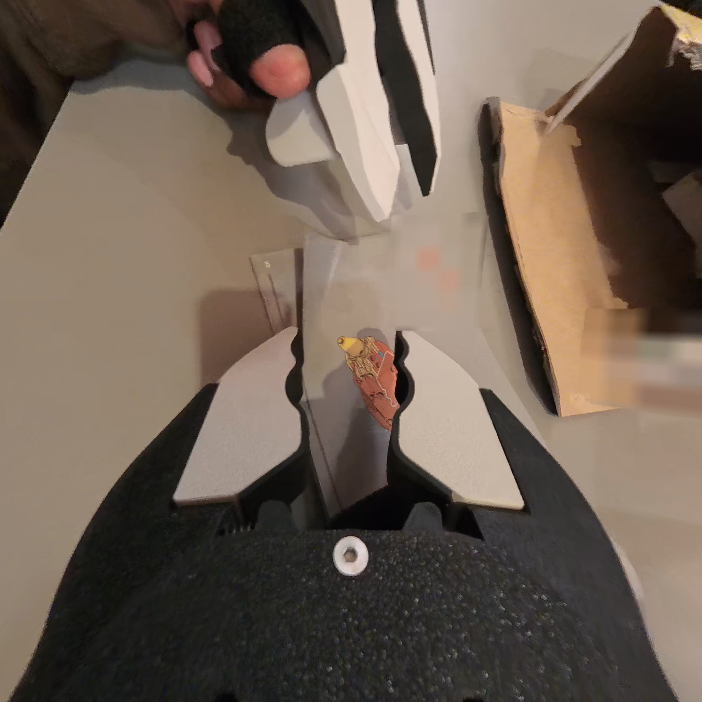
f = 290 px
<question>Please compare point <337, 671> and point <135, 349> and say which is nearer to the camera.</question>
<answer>Point <337, 671>.</answer>
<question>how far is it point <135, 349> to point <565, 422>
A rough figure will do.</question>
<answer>About 10 in.</answer>
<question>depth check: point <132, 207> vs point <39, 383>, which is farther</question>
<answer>Point <132, 207>.</answer>
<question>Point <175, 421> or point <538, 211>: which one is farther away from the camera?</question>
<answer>Point <538, 211>.</answer>
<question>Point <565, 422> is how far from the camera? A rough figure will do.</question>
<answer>About 8 in.</answer>
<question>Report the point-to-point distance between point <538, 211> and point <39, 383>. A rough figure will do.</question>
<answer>About 13 in.</answer>
